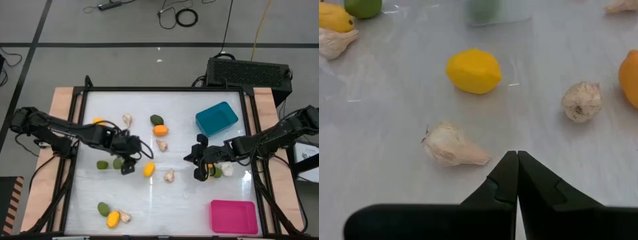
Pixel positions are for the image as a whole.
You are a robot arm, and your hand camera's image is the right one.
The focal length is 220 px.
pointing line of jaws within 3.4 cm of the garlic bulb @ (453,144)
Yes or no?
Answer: no
